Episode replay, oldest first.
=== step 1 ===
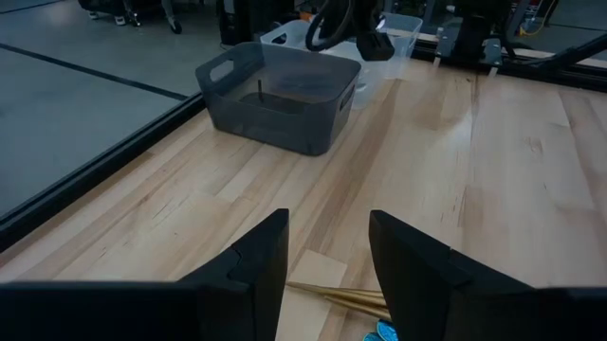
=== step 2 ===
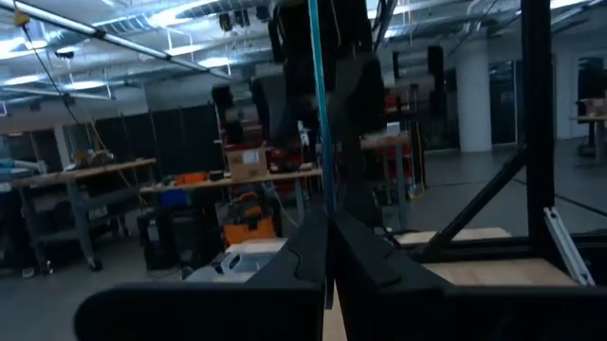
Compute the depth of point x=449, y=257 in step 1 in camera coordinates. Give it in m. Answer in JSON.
{"value_m": 0.070}
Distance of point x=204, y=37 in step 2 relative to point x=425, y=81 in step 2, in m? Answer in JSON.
{"value_m": 5.280}
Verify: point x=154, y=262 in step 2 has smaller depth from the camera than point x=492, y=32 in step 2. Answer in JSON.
{"value": true}
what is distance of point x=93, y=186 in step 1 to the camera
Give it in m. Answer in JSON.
{"value_m": 0.345}
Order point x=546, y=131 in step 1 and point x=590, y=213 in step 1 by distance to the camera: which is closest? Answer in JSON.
{"value": "point x=590, y=213 in step 1"}
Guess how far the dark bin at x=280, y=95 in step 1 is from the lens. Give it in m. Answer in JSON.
{"value_m": 0.508}
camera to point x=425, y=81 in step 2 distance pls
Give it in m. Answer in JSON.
{"value_m": 0.228}
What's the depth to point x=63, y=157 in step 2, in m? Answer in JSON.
{"value_m": 4.605}
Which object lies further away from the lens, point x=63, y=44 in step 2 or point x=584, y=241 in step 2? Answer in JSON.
{"value": "point x=63, y=44 in step 2"}
